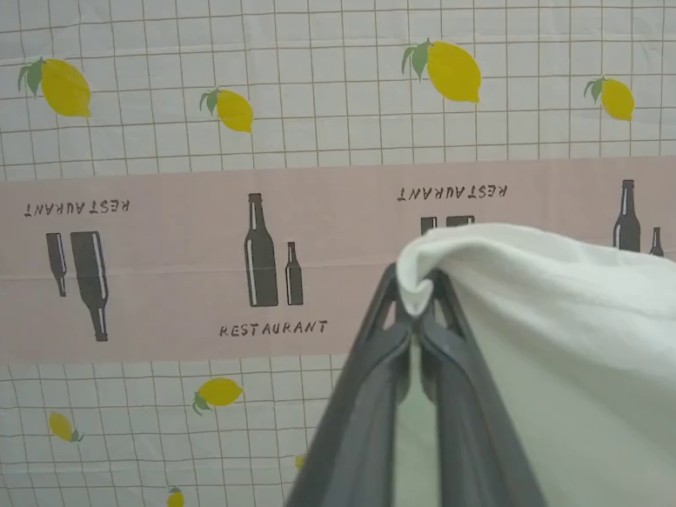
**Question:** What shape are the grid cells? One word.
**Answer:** Square

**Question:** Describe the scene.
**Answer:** A dark gripper holds a piece of white fabric by its edge. Behind it is a printed surface with a light grid, yellow lemons, and a pink band showing dark bottles and lettering.

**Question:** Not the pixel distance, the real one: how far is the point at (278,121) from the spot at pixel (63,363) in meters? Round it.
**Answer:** 0.53 m

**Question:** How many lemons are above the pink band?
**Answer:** There are four lemons above the pink band.

